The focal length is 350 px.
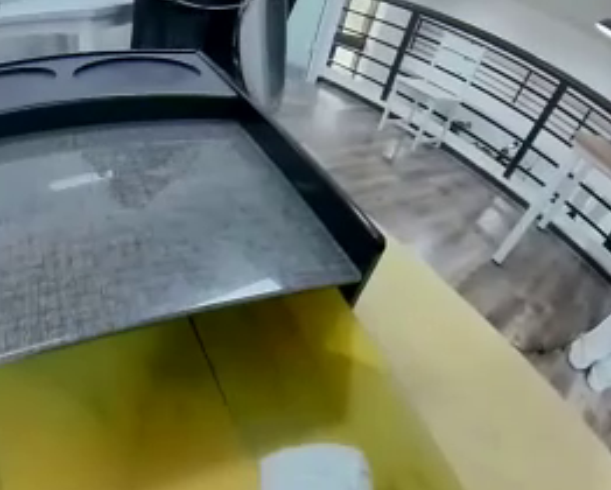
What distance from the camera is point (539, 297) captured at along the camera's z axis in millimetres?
1564

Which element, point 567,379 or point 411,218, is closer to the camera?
point 567,379

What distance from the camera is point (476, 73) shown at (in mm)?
2421

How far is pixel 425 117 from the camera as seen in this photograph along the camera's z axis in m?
2.55

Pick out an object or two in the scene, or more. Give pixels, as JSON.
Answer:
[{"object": "lid", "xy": [71, 232]}, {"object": "open box", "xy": [1, 451]}, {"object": "desk", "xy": [549, 442]}]

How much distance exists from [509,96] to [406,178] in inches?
50.49

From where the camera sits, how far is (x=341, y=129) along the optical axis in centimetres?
252.3

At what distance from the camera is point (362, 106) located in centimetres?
313.6

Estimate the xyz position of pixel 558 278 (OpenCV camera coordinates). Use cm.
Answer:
(143.5, 11.2, 177.1)

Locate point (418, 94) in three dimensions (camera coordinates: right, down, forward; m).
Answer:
(0.759, -1.068, 2.443)

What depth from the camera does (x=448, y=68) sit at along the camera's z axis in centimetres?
255.4

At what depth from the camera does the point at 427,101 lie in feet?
7.98

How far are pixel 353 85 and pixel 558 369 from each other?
2.92 meters

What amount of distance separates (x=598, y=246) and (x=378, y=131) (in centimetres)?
181.0

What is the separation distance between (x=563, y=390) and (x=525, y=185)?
1841 mm

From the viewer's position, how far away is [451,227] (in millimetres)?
1822
